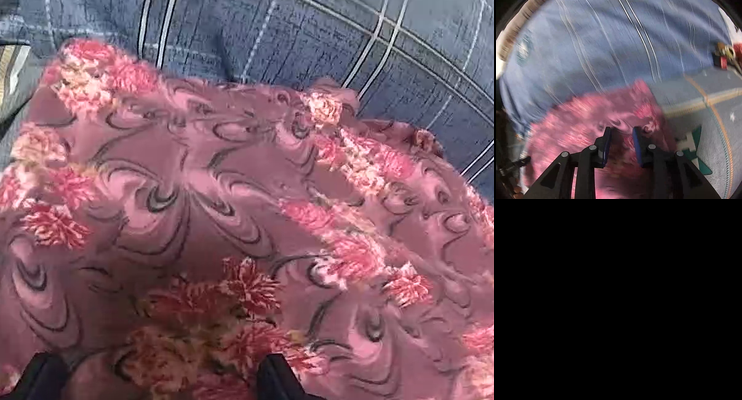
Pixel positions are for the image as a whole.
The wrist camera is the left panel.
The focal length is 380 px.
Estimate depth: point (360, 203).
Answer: 19.4 cm
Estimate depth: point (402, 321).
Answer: 15.3 cm
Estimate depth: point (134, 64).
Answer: 20.1 cm
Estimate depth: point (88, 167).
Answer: 14.6 cm
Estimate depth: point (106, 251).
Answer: 12.6 cm
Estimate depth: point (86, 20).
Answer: 21.6 cm
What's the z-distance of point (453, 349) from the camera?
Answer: 15.8 cm
